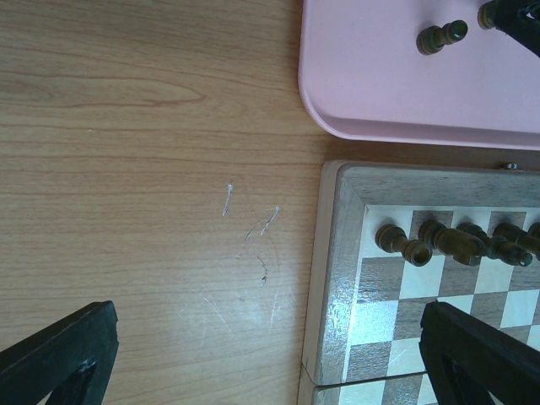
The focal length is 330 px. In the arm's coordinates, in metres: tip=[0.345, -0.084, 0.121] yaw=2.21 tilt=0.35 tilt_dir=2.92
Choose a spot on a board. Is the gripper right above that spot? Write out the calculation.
Board: pixel (369, 295)
Spot straight below the gripper: (221, 225)
Error right in the image ≈ 0.088 m
Error up in the image ≈ -0.046 m
Image right, in the arm's axes = (cos(yaw), sin(yaw)) = (cos(2.21), sin(2.21)) = (-0.597, 0.803)
Image up, in the arm's axes = (-sin(yaw), cos(yaw)) = (-0.803, -0.597)
Move = error right × image right + error up × image up = 0.088 × (-0.597, 0.803) + (-0.046) × (-0.803, -0.597) = (-0.016, 0.098) m
Goal = tip + move = (0.345, -0.084) + (-0.016, 0.098) = (0.329, 0.014) m
Length of the move = √((-0.016)² + 0.098²) = 0.099 m
Lined up (within 0.02 m)? 0.099 ≥ 0.02, so no
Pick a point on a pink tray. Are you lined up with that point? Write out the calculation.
Pink tray: pixel (369, 88)
Spot straight below the gripper: (221, 225)
Error right in the image ≈ 0.092 m
Error up in the image ≈ 0.081 m
Image right, in the arm's axes = (cos(yaw), sin(yaw)) = (cos(2.21), sin(2.21)) = (-0.597, 0.803)
Image up, in the arm's axes = (-sin(yaw), cos(yaw)) = (-0.803, -0.597)
Move = error right × image right + error up × image up = 0.092 × (-0.597, 0.803) + 0.081 × (-0.803, -0.597) = (-0.120, 0.026) m
Goal = tip + move = (0.345, -0.084) + (-0.120, 0.026) = (0.225, -0.058) m
Length of the move = √((-0.120)² + 0.026²) = 0.123 m
Lined up (within 0.02 m)? 0.123 ≥ 0.02, so no
